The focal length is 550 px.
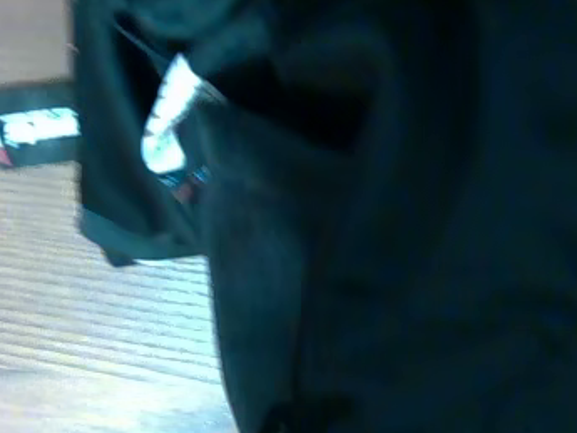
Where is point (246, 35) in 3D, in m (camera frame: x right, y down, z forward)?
(-0.011, -0.047, 0.144)

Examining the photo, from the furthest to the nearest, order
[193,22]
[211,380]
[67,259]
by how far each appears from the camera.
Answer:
1. [211,380]
2. [67,259]
3. [193,22]

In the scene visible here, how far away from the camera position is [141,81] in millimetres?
166

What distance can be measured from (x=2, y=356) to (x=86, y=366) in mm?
41

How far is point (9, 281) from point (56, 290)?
2.1 cm

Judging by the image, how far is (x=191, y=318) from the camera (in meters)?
0.237

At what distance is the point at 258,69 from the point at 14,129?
4.36 inches

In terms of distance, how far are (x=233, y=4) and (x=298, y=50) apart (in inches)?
0.79

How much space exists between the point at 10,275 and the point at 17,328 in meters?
0.030

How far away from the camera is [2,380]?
0.268 metres

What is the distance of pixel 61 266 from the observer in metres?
0.232

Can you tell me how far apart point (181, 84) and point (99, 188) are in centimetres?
5.9

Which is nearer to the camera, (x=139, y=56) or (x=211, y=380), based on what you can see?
(x=139, y=56)

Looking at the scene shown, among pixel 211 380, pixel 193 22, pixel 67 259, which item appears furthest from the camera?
pixel 211 380

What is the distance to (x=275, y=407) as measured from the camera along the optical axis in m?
0.088

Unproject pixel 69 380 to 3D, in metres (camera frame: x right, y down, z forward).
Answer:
(-0.106, 0.080, 0.263)

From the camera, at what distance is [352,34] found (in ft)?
0.461

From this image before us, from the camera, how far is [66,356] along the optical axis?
256 millimetres

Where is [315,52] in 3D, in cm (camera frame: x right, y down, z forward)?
(0.7, -4.2, 14.2)

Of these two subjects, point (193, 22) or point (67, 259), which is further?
point (67, 259)

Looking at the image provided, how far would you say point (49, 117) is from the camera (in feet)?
0.663

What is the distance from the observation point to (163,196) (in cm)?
17.9

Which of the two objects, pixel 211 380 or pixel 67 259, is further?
pixel 211 380
